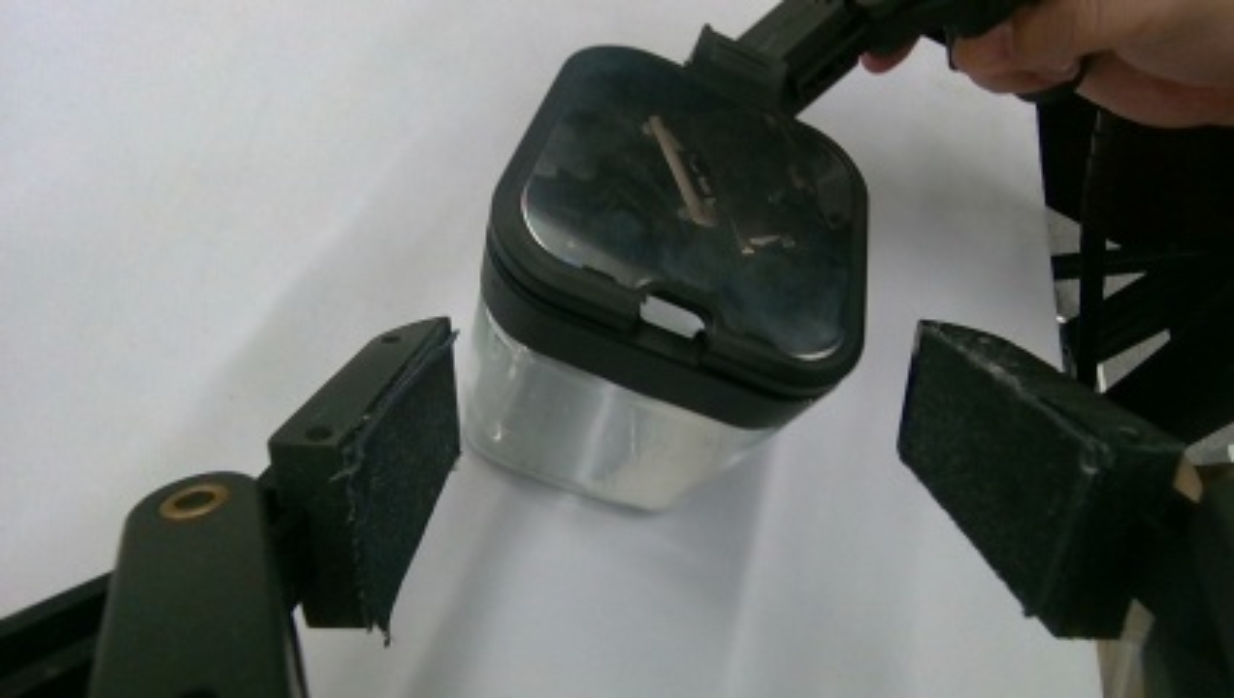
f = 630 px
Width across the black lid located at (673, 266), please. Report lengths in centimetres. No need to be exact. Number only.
7

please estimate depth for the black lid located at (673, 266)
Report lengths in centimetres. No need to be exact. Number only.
11

